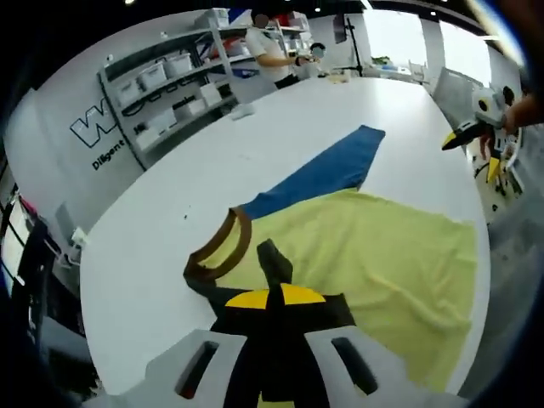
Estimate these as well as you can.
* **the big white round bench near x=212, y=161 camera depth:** 0.533m.
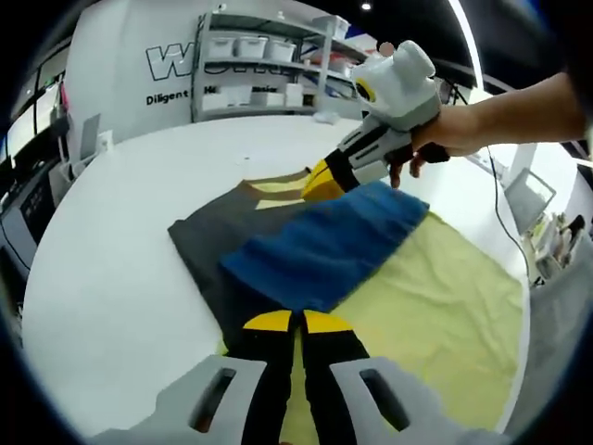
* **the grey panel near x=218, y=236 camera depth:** 0.178m.
